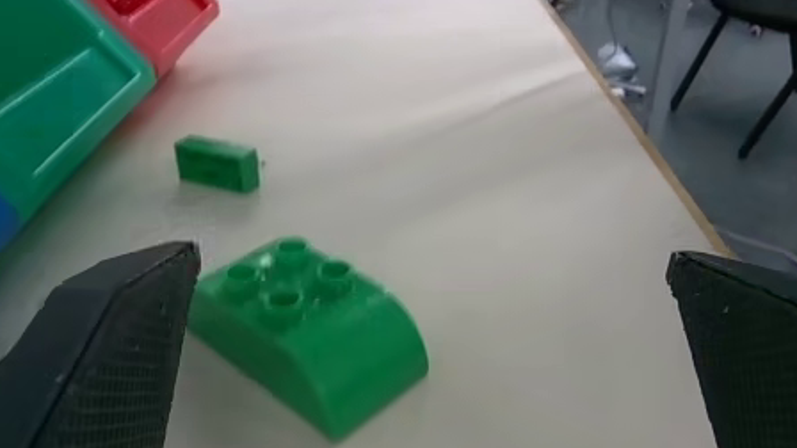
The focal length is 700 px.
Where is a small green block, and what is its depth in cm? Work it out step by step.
Position in the image: (210, 162)
Endpoints: (212, 186), (222, 143)
Span in pixels = sqrt((222 - 212)^2 + (186 - 143)^2) = 44 px
True span ≈ 1.7 cm
Distance = focal length * true span / span in pixels = 700 * 1.7 / 44 = 27.0 cm
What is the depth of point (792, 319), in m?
0.073
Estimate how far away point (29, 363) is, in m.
0.065
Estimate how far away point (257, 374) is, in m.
0.171
